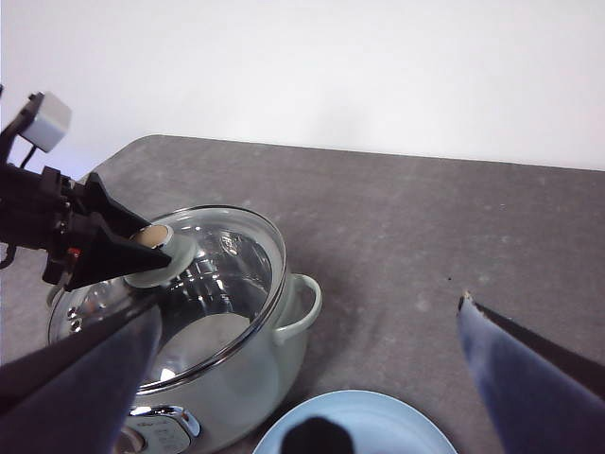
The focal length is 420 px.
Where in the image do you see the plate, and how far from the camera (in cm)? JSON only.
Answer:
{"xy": [378, 420], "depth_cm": 41.7}

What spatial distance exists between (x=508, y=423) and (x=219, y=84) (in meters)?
0.88

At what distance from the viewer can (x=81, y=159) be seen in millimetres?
1231

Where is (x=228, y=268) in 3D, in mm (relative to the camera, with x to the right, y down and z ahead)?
(-99, 51, 516)

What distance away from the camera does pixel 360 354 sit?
0.49 m

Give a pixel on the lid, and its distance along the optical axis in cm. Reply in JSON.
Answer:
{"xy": [227, 254], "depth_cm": 50.4}

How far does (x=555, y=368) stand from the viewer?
8.9 cm

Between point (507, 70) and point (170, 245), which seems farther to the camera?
point (507, 70)

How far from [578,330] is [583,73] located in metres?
0.37

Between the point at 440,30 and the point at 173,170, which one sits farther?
the point at 173,170

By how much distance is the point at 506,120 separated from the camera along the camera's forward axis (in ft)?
2.27

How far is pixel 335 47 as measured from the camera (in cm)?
73.3

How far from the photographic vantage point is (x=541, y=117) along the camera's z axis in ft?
2.18

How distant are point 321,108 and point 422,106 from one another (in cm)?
19.2

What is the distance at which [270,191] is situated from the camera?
2.560 ft

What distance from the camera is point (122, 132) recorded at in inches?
43.26

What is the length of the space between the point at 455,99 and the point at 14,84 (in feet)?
3.70

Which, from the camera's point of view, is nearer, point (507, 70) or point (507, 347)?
point (507, 347)

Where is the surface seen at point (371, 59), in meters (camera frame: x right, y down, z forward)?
(0.104, -0.280, 0.718)
